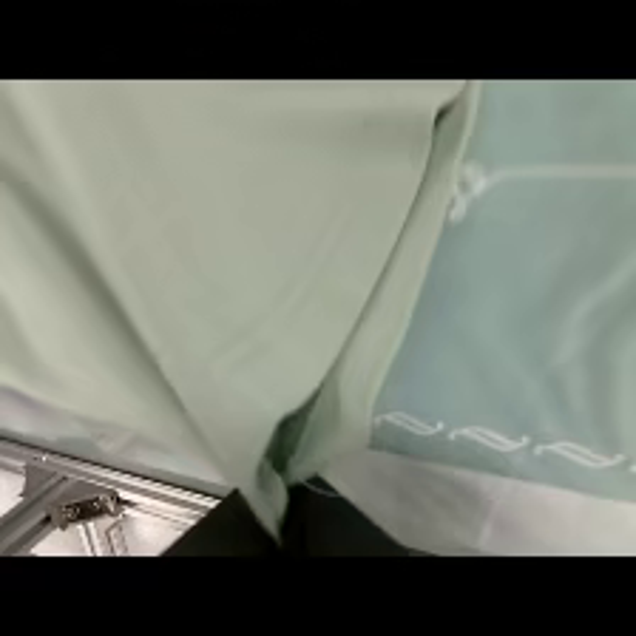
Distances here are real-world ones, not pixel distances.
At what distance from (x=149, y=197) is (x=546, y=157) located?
173 mm

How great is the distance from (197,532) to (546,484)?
0.19 metres

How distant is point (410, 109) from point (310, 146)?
43 millimetres

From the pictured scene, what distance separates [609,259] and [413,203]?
0.237 ft

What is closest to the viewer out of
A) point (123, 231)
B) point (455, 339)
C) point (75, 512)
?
point (455, 339)

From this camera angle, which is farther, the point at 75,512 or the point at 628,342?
the point at 75,512

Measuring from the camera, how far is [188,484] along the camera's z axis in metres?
0.39

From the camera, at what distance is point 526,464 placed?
27.6 cm

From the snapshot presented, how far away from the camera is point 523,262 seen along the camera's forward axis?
9.37 inches

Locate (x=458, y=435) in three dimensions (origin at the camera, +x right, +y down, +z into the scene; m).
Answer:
(0.081, 0.036, 0.288)

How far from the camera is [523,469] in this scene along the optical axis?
27.8cm

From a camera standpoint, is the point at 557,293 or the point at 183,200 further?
the point at 183,200

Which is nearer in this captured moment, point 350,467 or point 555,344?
point 555,344

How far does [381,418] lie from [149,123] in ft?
0.56

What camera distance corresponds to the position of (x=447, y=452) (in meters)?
0.29

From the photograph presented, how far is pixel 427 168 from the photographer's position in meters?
0.24

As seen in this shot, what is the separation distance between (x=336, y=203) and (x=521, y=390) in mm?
107

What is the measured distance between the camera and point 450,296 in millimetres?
259

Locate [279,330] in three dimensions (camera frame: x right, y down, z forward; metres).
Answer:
(0.002, -0.011, 0.304)

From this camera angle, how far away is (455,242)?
0.812ft

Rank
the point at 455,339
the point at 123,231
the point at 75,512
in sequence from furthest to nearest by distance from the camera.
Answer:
the point at 75,512 → the point at 123,231 → the point at 455,339

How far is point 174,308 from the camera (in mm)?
322

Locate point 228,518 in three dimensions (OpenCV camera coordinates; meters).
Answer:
(-0.011, 0.038, 0.150)
